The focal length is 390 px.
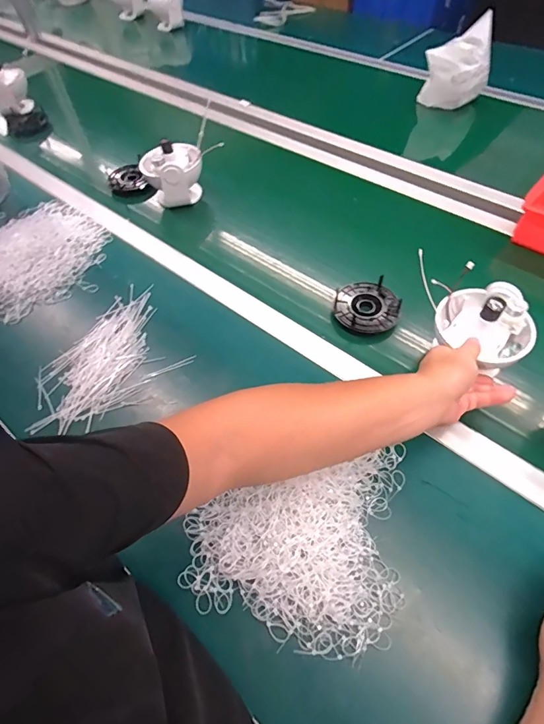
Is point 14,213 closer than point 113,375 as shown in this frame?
No

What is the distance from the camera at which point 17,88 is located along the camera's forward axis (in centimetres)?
106.9

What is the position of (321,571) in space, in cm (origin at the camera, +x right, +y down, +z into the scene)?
(5.0, 21.2, 39.6)

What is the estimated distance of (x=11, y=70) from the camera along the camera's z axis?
102.1 centimetres

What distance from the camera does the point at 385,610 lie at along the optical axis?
390 millimetres

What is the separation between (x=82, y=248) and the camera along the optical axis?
0.724 meters

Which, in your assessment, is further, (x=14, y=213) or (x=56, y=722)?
(x=14, y=213)

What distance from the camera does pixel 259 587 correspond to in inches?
15.66

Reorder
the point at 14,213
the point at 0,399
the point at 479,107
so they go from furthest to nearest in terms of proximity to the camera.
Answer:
the point at 479,107
the point at 14,213
the point at 0,399

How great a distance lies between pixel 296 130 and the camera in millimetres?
870

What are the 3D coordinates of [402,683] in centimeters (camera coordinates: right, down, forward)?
(11.8, 29.2, 35.7)

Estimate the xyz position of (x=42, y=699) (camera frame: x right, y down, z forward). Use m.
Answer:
(-0.102, 0.150, 0.175)

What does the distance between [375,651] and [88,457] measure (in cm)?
32.6

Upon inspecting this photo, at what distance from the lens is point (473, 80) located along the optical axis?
0.915m

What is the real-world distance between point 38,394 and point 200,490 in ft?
1.159

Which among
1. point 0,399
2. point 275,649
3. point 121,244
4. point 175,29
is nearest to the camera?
point 275,649

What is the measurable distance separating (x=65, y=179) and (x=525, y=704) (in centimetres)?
141.5

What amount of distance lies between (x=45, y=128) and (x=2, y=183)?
0.325 m

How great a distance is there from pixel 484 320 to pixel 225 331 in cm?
35.5

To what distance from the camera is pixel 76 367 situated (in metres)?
0.574

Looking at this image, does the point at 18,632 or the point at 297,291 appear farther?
the point at 297,291

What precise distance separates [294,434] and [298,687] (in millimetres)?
233

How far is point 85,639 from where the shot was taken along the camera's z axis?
211 millimetres
